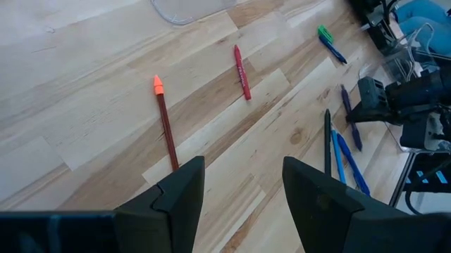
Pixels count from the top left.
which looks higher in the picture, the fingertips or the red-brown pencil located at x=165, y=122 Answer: the red-brown pencil located at x=165, y=122
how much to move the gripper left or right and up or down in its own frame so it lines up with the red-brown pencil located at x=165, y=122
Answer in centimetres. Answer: left by 8.4 centimetres, down by 3.1 centimetres
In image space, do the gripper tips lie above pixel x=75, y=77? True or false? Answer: false
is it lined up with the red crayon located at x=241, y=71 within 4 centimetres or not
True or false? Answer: true
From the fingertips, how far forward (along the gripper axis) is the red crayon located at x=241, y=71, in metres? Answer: roughly 0.257 metres
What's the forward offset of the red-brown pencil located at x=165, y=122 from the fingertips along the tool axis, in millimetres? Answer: roughly 164 millimetres
